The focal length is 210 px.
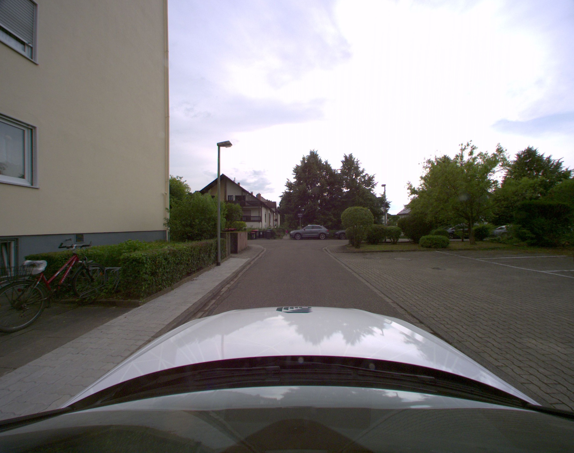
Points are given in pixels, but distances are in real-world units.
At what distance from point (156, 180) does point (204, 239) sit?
3.62 metres

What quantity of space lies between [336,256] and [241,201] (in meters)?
31.3

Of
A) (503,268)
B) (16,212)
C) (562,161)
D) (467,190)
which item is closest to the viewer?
(16,212)

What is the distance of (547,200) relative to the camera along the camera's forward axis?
44.5 ft

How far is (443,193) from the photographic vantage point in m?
15.5

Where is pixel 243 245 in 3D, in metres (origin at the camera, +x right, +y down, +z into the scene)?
(-2.78, 1.13, 12.41)

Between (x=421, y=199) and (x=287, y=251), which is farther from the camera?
(x=421, y=199)

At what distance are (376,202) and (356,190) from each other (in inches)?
177

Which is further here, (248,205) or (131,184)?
(248,205)

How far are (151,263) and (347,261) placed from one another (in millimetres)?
7086

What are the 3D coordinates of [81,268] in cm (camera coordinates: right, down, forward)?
(-376, 77, 385)

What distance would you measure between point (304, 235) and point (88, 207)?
18327 mm

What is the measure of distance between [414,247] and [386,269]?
673 centimetres

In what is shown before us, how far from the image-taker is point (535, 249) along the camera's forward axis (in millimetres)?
11335

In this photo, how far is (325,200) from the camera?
26466 millimetres

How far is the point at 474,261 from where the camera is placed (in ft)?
29.1

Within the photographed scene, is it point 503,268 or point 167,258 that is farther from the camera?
point 503,268

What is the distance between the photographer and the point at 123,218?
288 inches

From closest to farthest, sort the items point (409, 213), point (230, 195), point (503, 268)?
point (503, 268), point (409, 213), point (230, 195)

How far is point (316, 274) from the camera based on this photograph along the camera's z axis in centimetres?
665

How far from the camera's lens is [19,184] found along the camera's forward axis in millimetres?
4587

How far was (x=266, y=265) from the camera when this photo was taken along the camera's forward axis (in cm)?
837

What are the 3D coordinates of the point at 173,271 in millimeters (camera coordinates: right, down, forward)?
(-2752, 1070, 5027)
